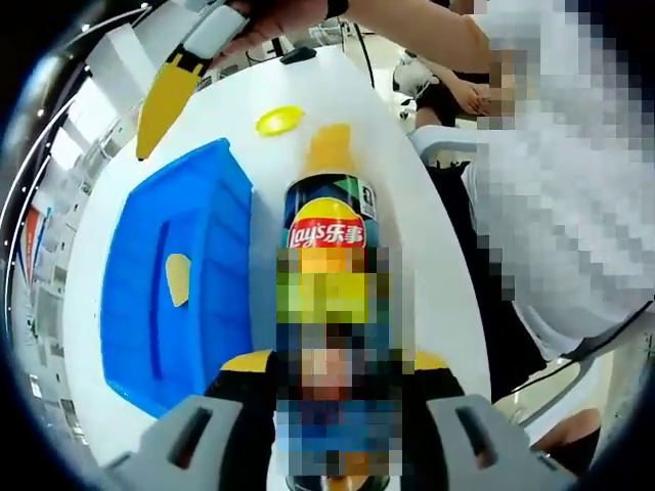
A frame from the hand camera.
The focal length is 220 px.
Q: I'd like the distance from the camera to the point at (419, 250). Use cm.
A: 17 cm
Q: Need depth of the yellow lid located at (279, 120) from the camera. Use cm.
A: 27 cm
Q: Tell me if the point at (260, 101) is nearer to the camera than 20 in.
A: yep
